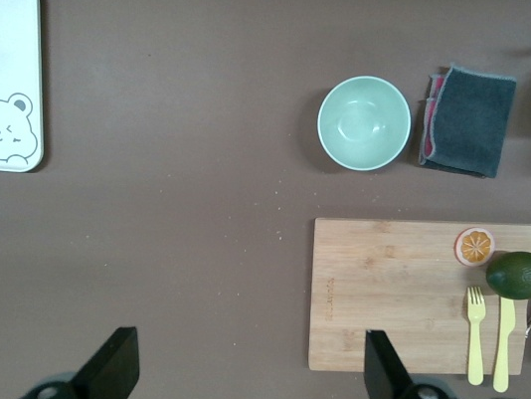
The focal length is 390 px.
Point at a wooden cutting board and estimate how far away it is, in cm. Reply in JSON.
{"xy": [398, 298], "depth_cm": 57.3}
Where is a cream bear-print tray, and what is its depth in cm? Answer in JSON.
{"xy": [0, 58], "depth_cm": 53.5}
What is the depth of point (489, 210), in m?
0.57
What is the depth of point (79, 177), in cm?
56.3
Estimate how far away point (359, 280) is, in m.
0.57
